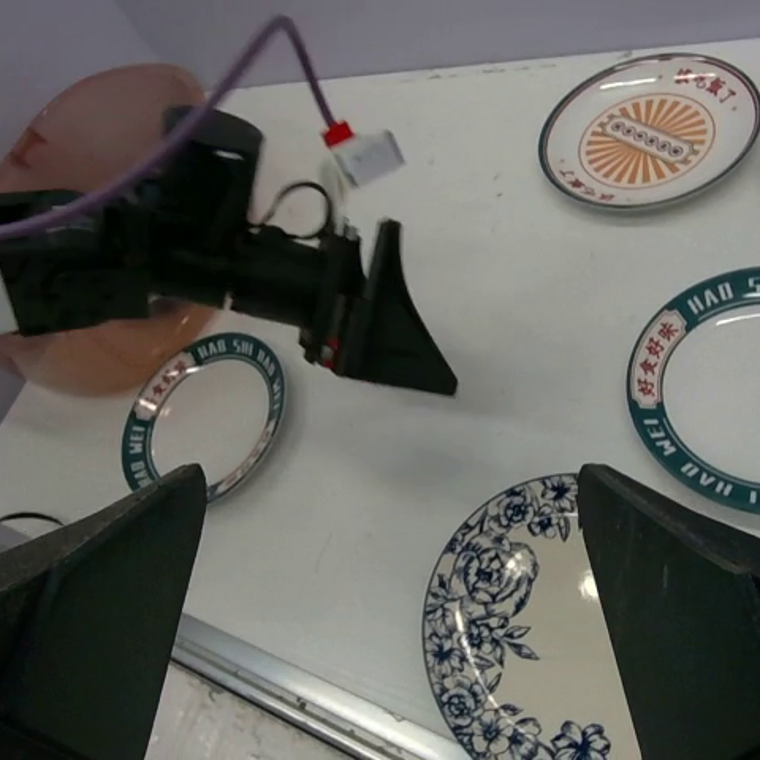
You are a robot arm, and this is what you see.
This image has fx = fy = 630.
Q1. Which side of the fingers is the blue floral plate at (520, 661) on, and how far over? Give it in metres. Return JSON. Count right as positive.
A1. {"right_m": 0.090}

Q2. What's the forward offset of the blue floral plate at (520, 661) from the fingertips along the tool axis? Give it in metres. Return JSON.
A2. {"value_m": 0.063}

